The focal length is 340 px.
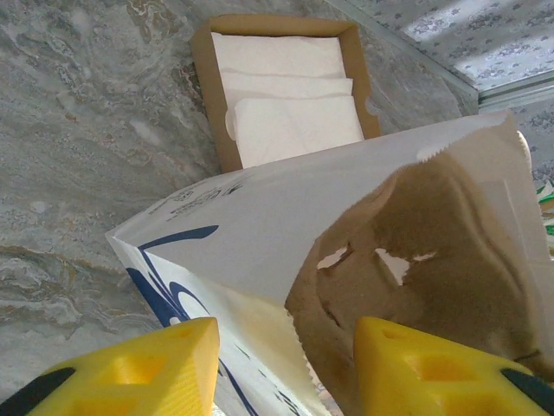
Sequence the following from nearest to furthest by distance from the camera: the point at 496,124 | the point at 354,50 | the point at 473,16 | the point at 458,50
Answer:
the point at 496,124 → the point at 354,50 → the point at 473,16 → the point at 458,50

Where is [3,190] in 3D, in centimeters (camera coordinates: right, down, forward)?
(-22.4, -1.5, 27.1)

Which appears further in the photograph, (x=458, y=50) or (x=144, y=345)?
(x=458, y=50)

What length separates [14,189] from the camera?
0.274 m

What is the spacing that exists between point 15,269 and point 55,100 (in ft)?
0.483

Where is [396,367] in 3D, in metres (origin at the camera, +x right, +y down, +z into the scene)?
(0.022, 0.030, 0.063)

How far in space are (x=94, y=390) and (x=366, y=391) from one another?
59 millimetres

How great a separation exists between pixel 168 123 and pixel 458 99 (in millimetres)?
614

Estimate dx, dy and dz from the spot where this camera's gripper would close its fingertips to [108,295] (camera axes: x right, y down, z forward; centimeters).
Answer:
(-16.1, 4.5, 21.9)

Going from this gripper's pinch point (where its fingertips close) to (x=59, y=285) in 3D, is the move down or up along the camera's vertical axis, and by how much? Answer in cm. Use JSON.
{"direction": "down", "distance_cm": 3.1}

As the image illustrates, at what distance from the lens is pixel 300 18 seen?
39.0 centimetres

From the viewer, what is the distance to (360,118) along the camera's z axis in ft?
1.533

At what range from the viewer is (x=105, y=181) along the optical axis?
0.313 m

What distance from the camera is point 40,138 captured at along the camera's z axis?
0.286m

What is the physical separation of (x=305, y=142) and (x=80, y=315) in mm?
297

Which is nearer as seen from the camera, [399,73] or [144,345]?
[144,345]

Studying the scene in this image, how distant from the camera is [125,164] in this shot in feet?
1.064

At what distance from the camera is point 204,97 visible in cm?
36.4

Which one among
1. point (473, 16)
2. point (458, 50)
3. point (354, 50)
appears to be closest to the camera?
point (354, 50)

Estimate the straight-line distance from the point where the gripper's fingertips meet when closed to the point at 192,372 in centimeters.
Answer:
3.0

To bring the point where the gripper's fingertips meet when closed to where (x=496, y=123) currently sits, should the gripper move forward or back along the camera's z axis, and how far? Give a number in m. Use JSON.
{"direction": "forward", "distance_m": 0.018}

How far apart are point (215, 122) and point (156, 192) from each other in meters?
0.095

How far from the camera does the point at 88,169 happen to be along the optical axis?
1.003 feet

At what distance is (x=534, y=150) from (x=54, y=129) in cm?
84.7

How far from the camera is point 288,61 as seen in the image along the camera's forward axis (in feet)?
1.348

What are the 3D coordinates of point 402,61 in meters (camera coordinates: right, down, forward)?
(0.212, -0.256, 0.587)

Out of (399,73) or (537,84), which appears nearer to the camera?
(399,73)
